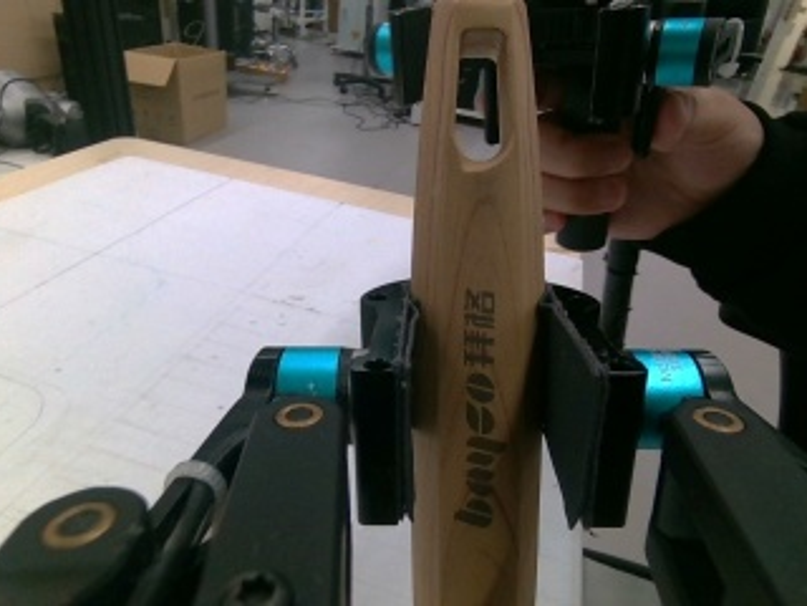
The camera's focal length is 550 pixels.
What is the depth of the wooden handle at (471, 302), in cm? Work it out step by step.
True size ≈ 1.8 cm
Edge pixels: (419, 302), (538, 302)
Size in pixels = 538 - 419 = 119 px
Distance = focal length · true size / size in pixels = 550 · 1.8 / 119 = 8.3 cm
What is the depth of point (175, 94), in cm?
234.3
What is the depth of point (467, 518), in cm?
8.6
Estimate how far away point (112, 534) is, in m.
0.05
